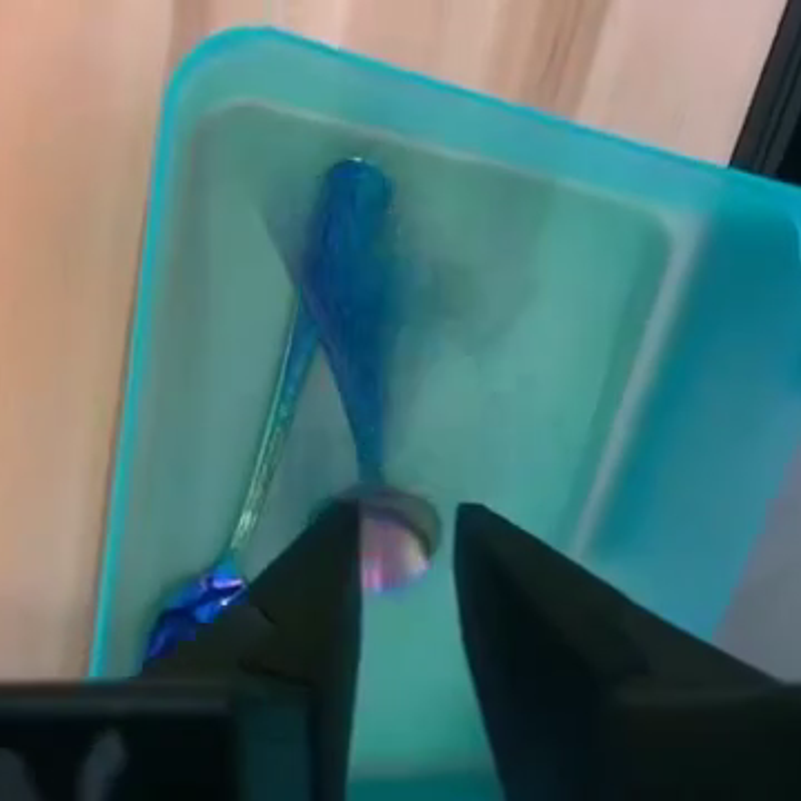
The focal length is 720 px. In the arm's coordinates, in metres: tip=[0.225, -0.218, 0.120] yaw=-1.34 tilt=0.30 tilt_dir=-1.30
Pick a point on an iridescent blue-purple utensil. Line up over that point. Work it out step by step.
Iridescent blue-purple utensil: pixel (357, 312)
Going straight down, the gripper lands at: (259, 341)
Gap right in the picture ~ 0.031 m
Gap up in the picture ~ 0.007 m
Picture right, in the arm's axes = (cos(yaw), sin(yaw)) = (cos(-1.34), sin(-1.34)) = (0.229, -0.973)
Picture up, in the arm's axes = (-sin(yaw), cos(yaw)) = (0.973, 0.229)
Move = gap right * picture right + gap up * picture up = 0.031 * (0.229, -0.973) + 0.007 * (0.973, 0.229) = (0.014, -0.029) m
New position = tip + move = (0.225, -0.218) + (0.014, -0.029) = (0.239, -0.247) m
Distance to move = sqrt(0.014**2 + (-0.029)**2) = 0.032 m
Lined up to begin with (within 0.02 m)? 0.032 >= 0.02, so no
